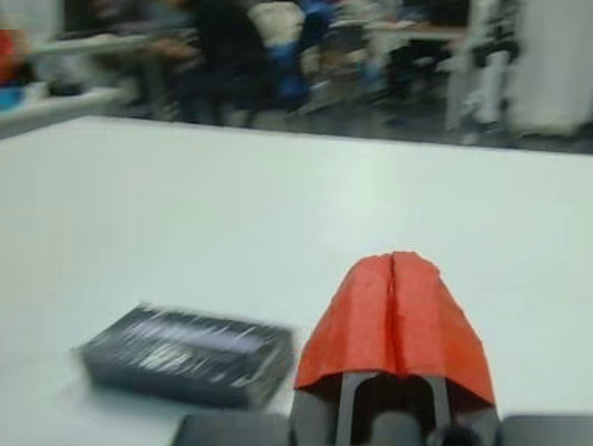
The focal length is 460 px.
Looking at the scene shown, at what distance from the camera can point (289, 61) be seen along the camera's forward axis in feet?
9.236

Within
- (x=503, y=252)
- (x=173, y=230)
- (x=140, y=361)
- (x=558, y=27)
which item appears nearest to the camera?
(x=140, y=361)

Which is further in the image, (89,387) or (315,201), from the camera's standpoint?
(315,201)

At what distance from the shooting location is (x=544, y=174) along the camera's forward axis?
1.794 ft

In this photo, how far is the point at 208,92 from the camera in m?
2.646

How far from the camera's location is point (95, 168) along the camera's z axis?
68.5cm

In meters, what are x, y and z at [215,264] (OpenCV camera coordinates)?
(-0.068, 0.037, 0.413)

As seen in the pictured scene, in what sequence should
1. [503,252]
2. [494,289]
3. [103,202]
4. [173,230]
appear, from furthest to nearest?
1. [103,202]
2. [173,230]
3. [503,252]
4. [494,289]

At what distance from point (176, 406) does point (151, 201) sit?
337 millimetres

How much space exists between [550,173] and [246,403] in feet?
1.593

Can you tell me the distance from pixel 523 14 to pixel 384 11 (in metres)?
1.153

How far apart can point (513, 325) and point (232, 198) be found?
0.351 m

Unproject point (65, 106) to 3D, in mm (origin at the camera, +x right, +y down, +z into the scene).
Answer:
(-501, -247, 1210)

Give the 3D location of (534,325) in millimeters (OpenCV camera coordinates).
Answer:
(161, 67, 288)

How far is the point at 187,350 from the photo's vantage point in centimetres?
27.7

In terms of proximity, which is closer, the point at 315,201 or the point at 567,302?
the point at 567,302

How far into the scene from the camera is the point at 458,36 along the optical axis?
3054mm

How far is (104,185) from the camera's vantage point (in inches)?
24.43

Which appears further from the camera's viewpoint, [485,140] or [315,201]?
[485,140]

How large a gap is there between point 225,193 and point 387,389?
1.675ft

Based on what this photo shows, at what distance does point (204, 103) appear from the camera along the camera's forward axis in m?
2.683

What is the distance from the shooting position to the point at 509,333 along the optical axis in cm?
28.4

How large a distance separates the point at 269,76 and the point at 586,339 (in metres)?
2.504
